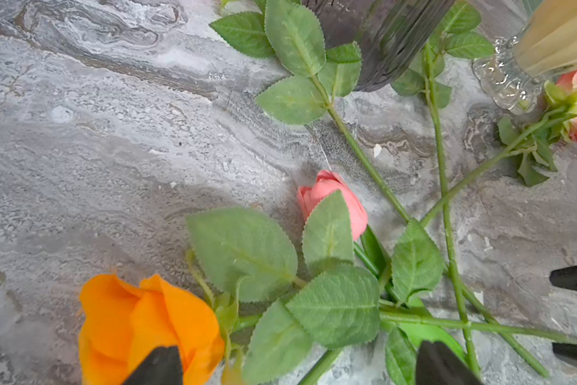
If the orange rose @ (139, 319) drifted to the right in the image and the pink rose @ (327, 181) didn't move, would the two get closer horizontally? yes
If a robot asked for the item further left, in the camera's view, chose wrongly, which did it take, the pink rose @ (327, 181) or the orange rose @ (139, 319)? the pink rose
